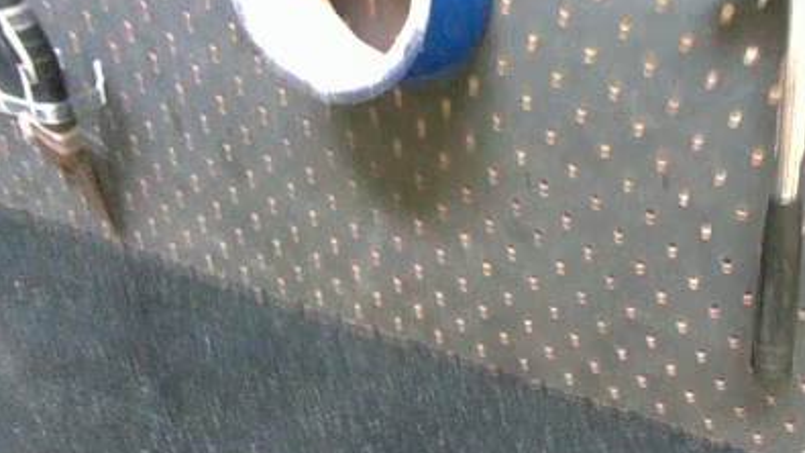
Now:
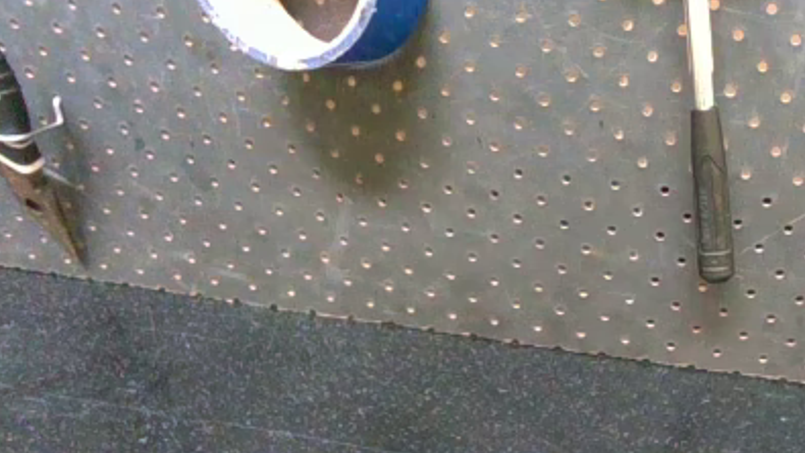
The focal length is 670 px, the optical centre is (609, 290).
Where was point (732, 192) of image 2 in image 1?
[803, 280]
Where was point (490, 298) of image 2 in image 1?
[521, 338]
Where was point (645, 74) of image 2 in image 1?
[723, 136]
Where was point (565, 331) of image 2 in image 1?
[598, 384]
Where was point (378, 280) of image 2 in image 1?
[407, 298]
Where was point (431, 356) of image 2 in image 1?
[451, 388]
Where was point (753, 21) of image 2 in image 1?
out of view
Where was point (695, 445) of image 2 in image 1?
out of view
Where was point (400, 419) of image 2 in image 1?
out of view
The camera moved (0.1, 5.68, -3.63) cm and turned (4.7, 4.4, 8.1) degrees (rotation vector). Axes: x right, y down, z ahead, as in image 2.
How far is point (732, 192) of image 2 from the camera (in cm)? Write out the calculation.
Match in image 1: (803, 280)
Lens distortion: small
With the camera's turn undone = (803, 280) rotated by (-4.7, -4.4, -8.1) degrees = (749, 311)
Parallax in y = 311 - 192 = 119 px
Pixels from centre = 311 - 290 = 21 px
Depth = (focal length · move down - pixels from centre · move ahead) / parallax = (670 · 5.68 - 21 · (-3.63)) / 119 = (3805.6 - (-76.23)) / 119 = 3881.83 / 119 = 32.6 cm
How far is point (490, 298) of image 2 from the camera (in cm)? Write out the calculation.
Match in image 1: (521, 338)
Lens distortion: small
With the camera's turn undone = (521, 338) rotated by (-4.7, -4.4, -8.1) degrees = (479, 410)
Parallax in y = 410 - 298 = 112 px
Pixels from centre = 410 - 290 = 120 px
Depth = (focal length · move down - pixels from centre · move ahead) / parallax = (670 · 5.68 - 120 · (-3.63)) / 112 = (3805.6 - (-435.6)) / 112 = 4241.2 / 112 = 37.9 cm
